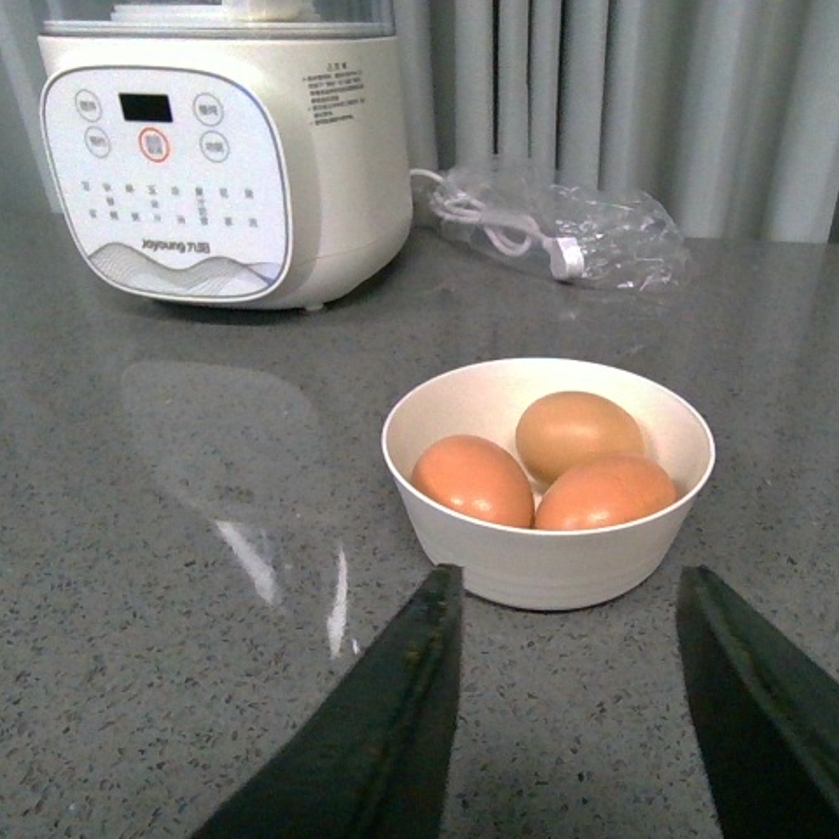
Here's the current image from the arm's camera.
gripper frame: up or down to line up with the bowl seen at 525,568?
Down
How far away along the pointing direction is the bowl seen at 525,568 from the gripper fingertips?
About 9.0 cm
